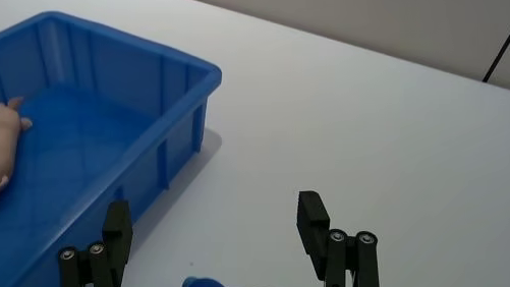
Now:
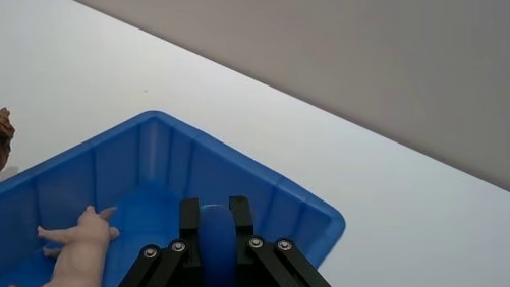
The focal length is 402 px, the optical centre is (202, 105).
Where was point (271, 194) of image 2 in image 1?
[160, 63]
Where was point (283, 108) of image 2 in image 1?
[190, 12]
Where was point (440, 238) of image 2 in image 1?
[324, 95]
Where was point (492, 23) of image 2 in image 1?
out of view
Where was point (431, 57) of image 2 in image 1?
out of view
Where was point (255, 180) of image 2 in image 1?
[145, 55]
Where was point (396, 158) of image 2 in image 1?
[292, 40]
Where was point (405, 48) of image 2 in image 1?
out of view
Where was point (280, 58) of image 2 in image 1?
out of view
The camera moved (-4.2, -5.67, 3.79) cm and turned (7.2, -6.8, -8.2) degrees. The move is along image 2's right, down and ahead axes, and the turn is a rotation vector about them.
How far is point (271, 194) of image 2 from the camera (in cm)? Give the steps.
Same point in image 1: (160, 63)
Lens distortion: small
With the camera's turn undone = (160, 63) rotated by (-7.2, 6.8, 8.2) degrees = (211, 112)
Parallax in y = 112 - 194 = -82 px
Pixels from centre = 112 - 105 = 7 px
Depth = (focal length × move down - pixels from centre × move ahead) / parallax = (402 × (-5.67) - 7 × 3.79) / (-82) = (-2279.34 - 26.53) / (-82) = -2305.87 / (-82) = 28.1 cm
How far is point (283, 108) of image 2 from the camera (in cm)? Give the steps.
Same point in image 1: (190, 12)
Lens distortion: small
With the camera's turn undone = (190, 12) rotated by (-7.2, 6.8, 8.2) degrees = (247, 66)
Parallax in y = 66 - 108 = -42 px
Pixels from centre = 66 - 105 = -39 px
Depth = (focal length × move down - pixels from centre × move ahead) / parallax = (402 × (-5.67) - (-39) × 3.79) / (-42) = (-2279.34 - (-147.81)) / (-42) = -2131.53 / (-42) = 50.8 cm
